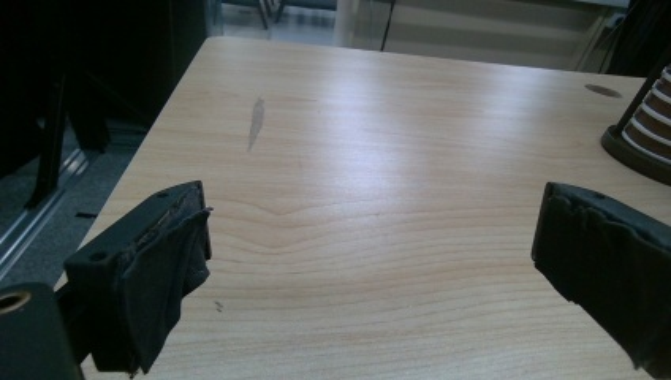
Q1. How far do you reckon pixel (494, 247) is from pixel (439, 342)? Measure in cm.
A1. 7.7 centimetres.

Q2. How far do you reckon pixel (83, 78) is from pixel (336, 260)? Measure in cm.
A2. 146.4 centimetres.

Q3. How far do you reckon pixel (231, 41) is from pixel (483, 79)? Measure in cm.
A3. 33.4 centimetres.

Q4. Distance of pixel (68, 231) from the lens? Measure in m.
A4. 1.091 metres.

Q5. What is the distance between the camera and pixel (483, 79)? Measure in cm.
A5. 45.4 centimetres.

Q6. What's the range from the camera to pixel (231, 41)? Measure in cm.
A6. 44.5 centimetres.

